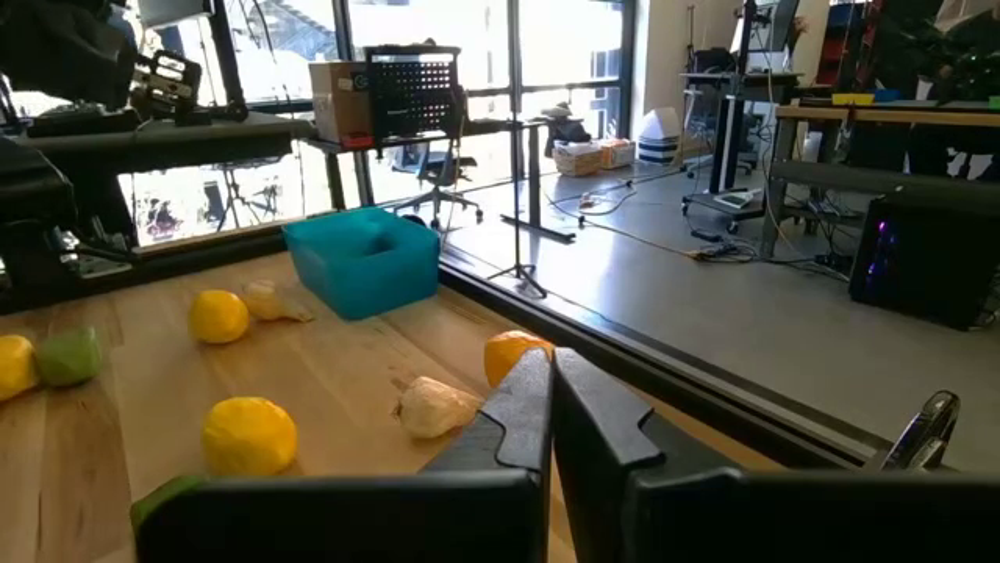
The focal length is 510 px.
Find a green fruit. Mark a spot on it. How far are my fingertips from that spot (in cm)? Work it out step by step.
Where the fingertips would meet: at (558, 368), depth ~ 10.9 cm
Green fruit: at (67, 357), depth ~ 40.9 cm
Forward = object depth - fingertip depth = 40.9 - 10.9 = 30.0 cm
Right of the fingertips ~ -37.3 cm
Down from the fingertips ~ 4.3 cm
Total distance = sqrt(forward**2 + right**2 + down**2) = sqrt(30.0**2 + (-37.3)**2 + 4.3**2) = 48.1 cm
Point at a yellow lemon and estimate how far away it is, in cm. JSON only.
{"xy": [247, 432], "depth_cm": 29.9}
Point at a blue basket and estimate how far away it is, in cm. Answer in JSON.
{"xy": [366, 240], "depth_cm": 66.5}
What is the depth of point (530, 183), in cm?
357.9
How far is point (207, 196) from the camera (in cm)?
291.3
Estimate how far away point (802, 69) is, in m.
3.370
